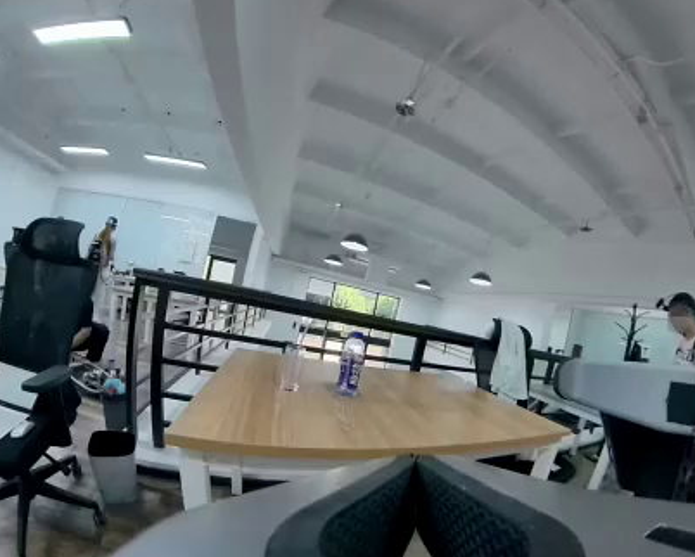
The surface at (535,433) — depth? Roughly is fine.
64 centimeters
The surface at (211,182) — depth? Roughly is fine.
553 centimeters
The surface at (573,121) — depth? Roughly is fine.
234 centimeters
The surface at (265,218) — depth? Roughly is fine.
444 centimeters
The surface at (554,256) — depth? Roughly is fine.
531 centimeters
The surface at (626,390) — depth? Roughly is fine.
7 centimeters
how far between the surface at (211,182) and the surface at (573,121)
Roughly is fine.
633 centimeters
Estimate how far from the lens the surface at (230,208) is. Roughly is fine.
576 centimeters
